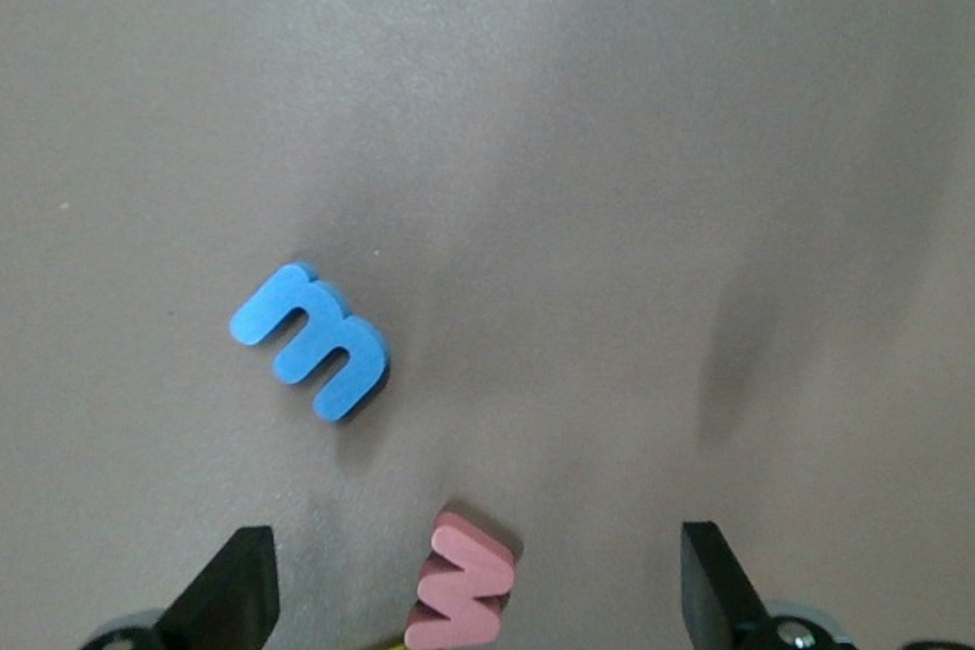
- Of the small blue letter near (295, 288) and the red zigzag letter near (464, 581), how many sit further left in the photo than the red zigzag letter near (464, 581): none or one?
= one
- If this photo is mirrored horizontally, which side of the red zigzag letter near (464, 581) will the small blue letter near (295, 288) be on, right or left?
= right
- If the screen darkens row by row starting at the top, which of the small blue letter near (295, 288) or the red zigzag letter near (464, 581) goes dark first?
= the small blue letter
